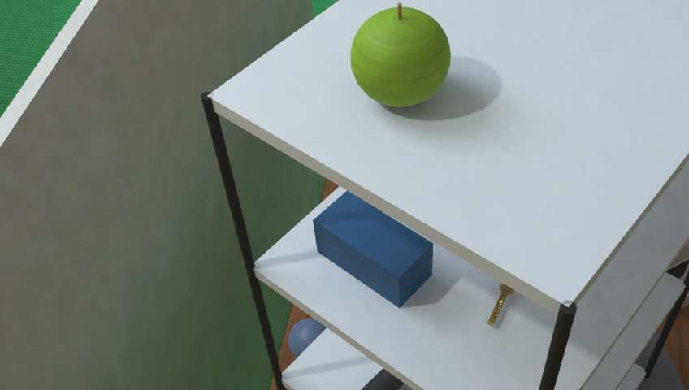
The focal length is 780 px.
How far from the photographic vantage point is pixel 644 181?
17.16 inches

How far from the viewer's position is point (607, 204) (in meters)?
0.427

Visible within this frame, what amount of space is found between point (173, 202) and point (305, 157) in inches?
29.76

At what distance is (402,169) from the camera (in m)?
0.454

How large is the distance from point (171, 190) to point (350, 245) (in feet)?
2.079

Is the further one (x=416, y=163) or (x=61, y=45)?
(x=61, y=45)

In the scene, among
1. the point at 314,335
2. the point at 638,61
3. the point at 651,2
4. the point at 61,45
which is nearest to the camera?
the point at 638,61

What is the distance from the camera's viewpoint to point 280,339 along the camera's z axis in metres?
1.963

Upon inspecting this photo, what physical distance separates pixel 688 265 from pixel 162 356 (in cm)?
77.0

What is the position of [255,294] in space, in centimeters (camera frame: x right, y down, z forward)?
(-7.6, 8.5, 66.9)

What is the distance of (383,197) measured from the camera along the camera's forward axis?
1.444ft

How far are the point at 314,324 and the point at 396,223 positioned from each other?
408 millimetres

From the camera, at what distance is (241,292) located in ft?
5.209

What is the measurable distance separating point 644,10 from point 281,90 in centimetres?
25.7

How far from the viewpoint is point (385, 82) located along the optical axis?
0.456 metres

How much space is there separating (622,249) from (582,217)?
0.235 metres

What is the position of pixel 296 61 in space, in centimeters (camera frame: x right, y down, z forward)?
(-3.2, -9.0, 52.7)

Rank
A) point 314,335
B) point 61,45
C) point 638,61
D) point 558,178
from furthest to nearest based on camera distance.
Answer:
point 314,335, point 61,45, point 638,61, point 558,178

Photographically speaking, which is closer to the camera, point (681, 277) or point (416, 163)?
point (416, 163)

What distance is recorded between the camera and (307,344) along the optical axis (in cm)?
97.5

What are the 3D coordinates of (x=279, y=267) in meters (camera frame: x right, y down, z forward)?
(-0.053, 0.060, 0.643)

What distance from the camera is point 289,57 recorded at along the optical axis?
530mm

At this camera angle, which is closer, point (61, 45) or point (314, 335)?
point (61, 45)
